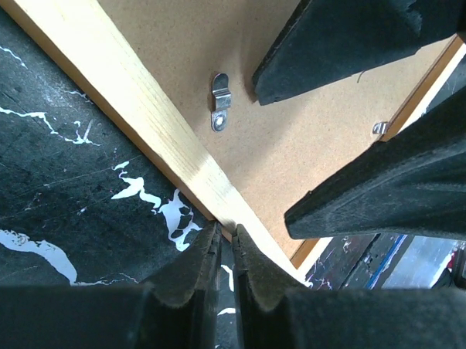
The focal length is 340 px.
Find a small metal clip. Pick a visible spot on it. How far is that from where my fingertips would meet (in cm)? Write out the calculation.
Where the fingertips would meet: at (224, 228), depth ≈ 14.9 cm
Small metal clip: at (220, 80), depth ≈ 12.3 cm
Forward = object depth - fingertip depth = 12.3 - 14.9 = -2.6 cm
Right of the fingertips ≈ -0.1 cm
Down from the fingertips ≈ -5.7 cm
Straight-line distance = √(forward² + right² + down²) = √((-2.6)² + (-0.1)² + (-5.7)²) = 6.3 cm
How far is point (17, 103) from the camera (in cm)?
9.3
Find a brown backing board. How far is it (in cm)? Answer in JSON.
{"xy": [289, 140], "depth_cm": 16.8}
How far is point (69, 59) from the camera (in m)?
0.079
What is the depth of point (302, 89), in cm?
13.6
